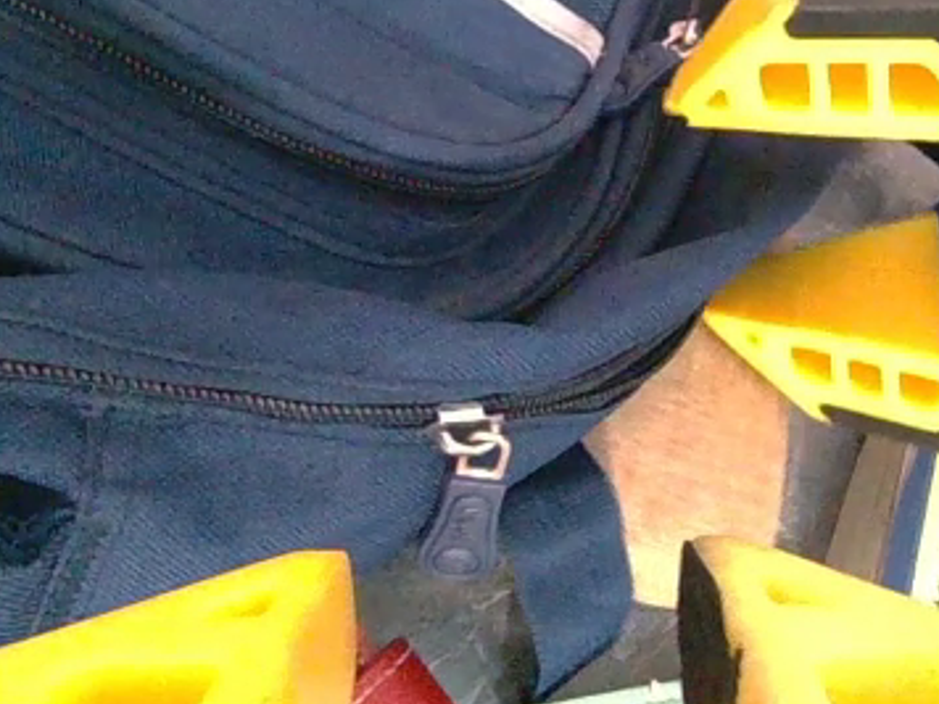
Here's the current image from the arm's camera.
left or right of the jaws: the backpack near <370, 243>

left

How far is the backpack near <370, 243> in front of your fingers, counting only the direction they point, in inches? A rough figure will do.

approximately 4 inches

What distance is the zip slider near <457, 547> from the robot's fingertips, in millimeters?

approximately 94 millimeters

